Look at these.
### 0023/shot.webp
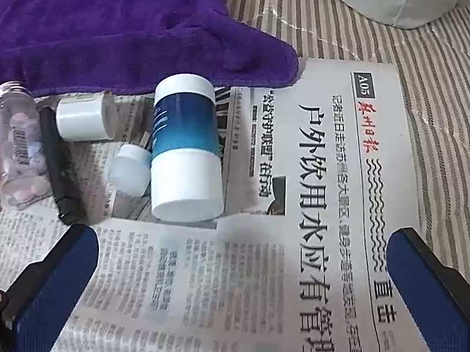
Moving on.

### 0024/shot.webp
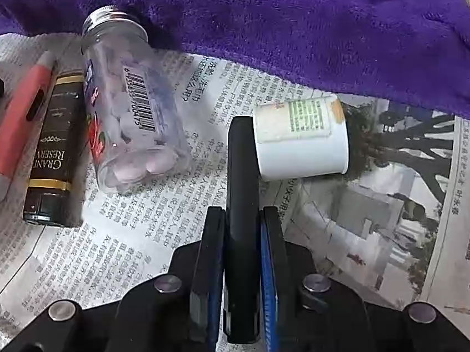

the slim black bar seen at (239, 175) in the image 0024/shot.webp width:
1.1 centimetres
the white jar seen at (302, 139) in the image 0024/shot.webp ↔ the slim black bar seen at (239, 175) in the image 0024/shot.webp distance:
2.5 centimetres
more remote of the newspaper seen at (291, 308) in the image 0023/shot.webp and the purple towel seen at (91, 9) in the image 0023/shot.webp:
The purple towel
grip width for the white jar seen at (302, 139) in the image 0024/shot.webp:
3.3 centimetres
